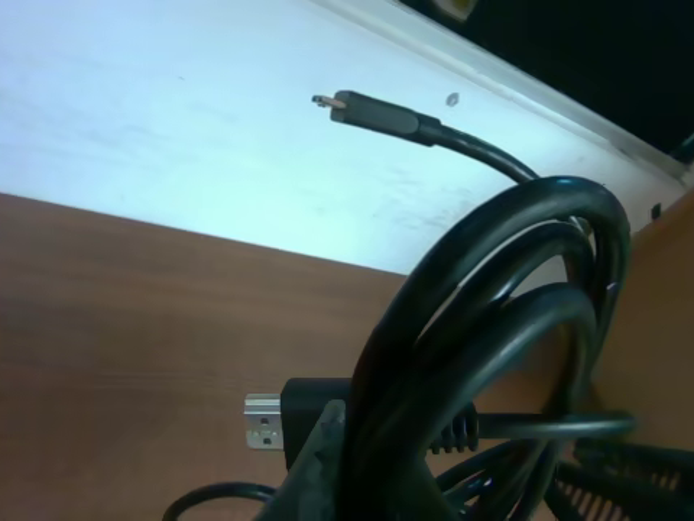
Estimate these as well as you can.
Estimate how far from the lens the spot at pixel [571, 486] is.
24.2 cm.
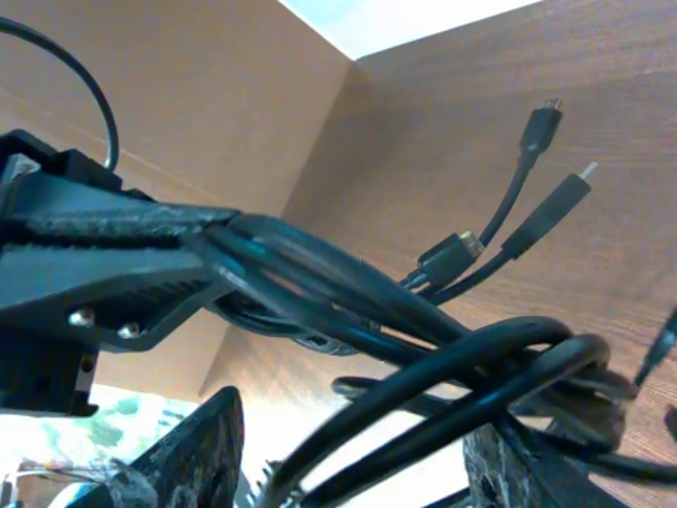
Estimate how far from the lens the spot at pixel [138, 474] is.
6.3 cm.
